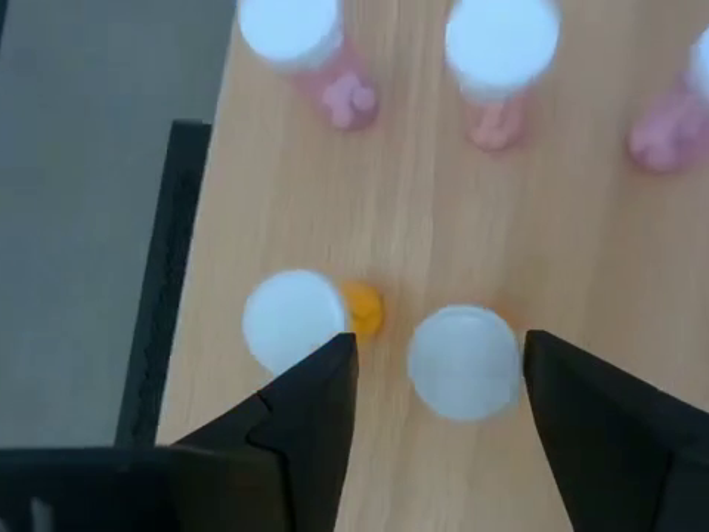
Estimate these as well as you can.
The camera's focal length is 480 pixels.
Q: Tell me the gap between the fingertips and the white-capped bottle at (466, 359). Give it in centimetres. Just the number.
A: 0.7
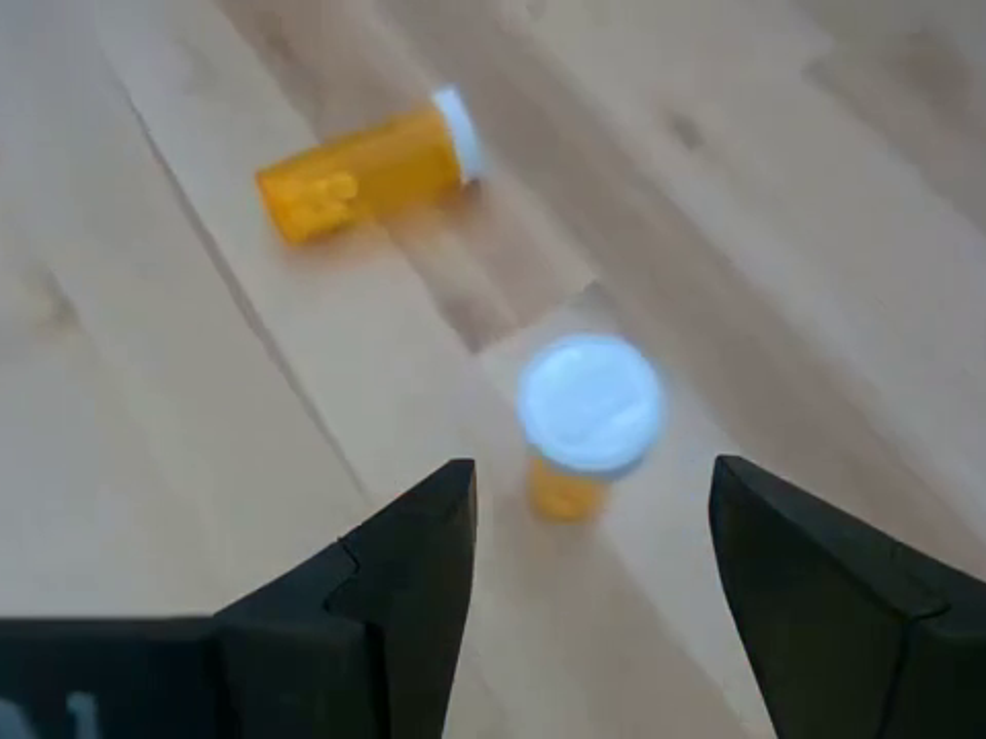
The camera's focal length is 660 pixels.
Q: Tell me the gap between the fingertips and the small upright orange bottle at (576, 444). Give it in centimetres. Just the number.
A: 0.8
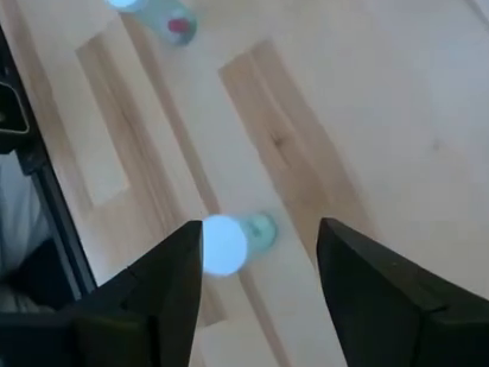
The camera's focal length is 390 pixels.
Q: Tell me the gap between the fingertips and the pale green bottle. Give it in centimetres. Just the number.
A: 6.1
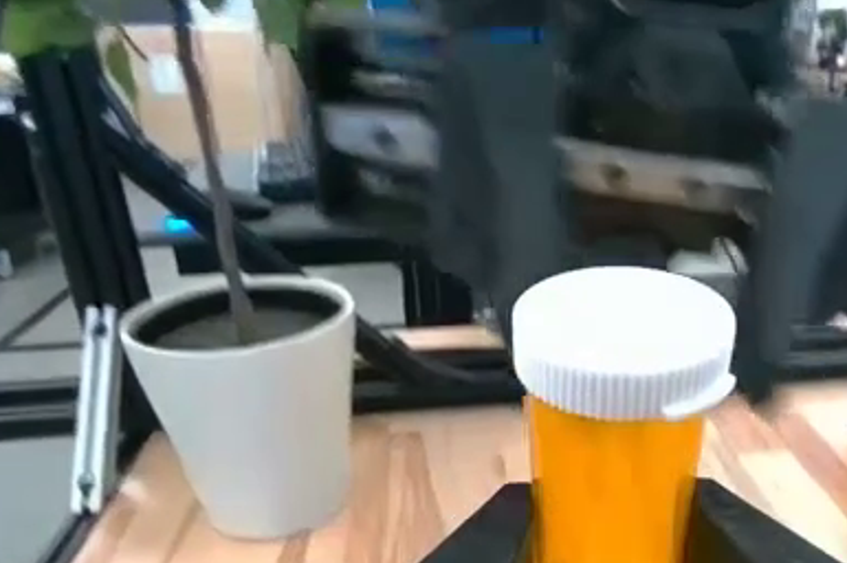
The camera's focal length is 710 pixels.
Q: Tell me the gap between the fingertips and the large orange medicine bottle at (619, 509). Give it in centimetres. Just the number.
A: 1.9
